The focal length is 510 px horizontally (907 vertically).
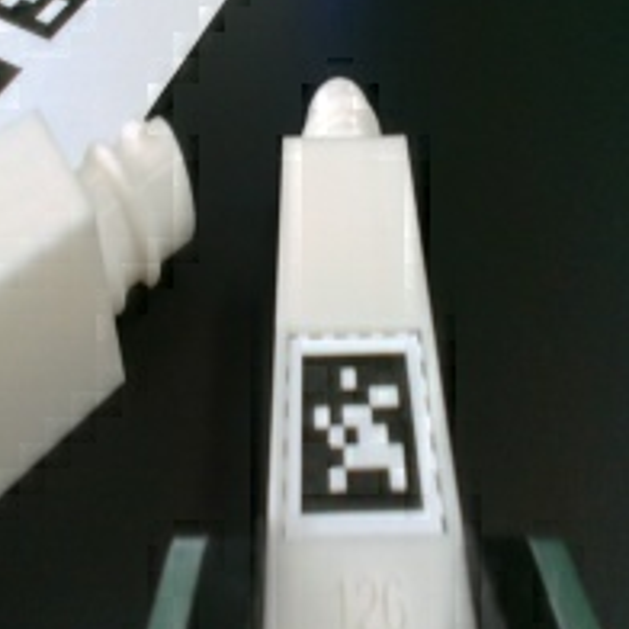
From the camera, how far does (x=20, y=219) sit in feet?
0.351

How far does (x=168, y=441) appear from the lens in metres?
0.122

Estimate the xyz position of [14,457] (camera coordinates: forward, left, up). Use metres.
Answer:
(0.114, 0.065, -0.018)

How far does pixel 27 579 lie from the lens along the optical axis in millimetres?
106

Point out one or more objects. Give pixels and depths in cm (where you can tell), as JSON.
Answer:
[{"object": "desk leg", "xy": [361, 309]}, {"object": "marker board", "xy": [49, 20], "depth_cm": 20.5}]

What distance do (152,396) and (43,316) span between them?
2.8 centimetres

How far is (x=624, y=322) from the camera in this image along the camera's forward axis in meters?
0.145

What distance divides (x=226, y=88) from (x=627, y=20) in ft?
0.602

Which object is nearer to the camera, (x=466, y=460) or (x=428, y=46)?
(x=466, y=460)

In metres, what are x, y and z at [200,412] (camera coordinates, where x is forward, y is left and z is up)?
(0.125, 0.028, -0.014)

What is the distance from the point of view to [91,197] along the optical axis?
0.121m

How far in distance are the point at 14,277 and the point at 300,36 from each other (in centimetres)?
13.5

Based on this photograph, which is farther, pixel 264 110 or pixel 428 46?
pixel 428 46

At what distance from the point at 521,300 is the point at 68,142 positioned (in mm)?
147

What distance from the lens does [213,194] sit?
163 mm

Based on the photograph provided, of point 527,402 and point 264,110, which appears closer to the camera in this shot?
point 527,402

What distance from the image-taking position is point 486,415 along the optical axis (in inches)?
5.06

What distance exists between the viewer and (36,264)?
104 millimetres
